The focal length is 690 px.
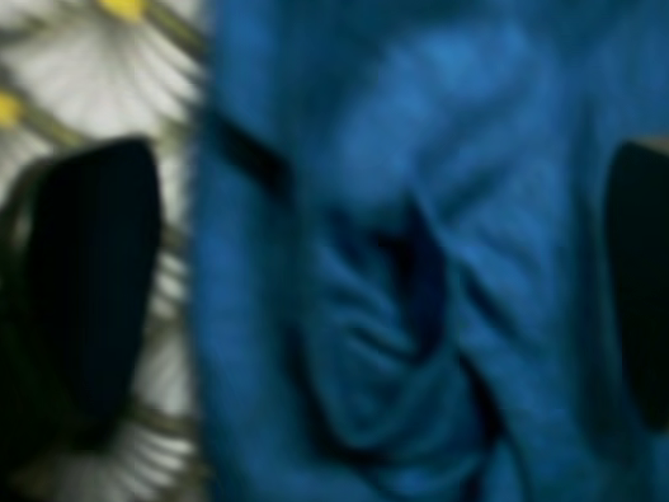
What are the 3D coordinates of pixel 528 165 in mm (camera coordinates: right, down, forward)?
(41, -18, 143)

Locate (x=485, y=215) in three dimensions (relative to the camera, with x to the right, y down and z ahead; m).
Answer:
(0.031, -0.007, 0.140)

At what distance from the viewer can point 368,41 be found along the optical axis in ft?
0.416

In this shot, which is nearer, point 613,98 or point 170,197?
point 170,197

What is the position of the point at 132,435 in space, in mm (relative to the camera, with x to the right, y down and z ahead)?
(-40, 37, 144)

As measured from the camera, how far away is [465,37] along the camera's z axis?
0.429 ft

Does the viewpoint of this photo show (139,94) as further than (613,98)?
No

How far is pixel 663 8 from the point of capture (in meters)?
0.160

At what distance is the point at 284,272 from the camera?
13.1 cm

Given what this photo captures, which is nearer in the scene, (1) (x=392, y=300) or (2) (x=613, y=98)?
(1) (x=392, y=300)

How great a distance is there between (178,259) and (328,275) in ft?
0.098

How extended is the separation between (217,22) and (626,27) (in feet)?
0.320

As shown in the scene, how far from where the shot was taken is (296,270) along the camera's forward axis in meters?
0.129

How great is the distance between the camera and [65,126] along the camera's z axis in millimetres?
121

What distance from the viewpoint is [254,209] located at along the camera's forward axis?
130 mm

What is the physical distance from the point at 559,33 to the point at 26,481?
14.3cm

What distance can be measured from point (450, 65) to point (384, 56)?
1.3cm

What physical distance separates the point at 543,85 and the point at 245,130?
0.211 feet

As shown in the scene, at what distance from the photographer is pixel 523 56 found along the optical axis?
13.8 centimetres

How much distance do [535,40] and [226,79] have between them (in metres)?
0.065

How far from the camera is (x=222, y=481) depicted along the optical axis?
132 mm
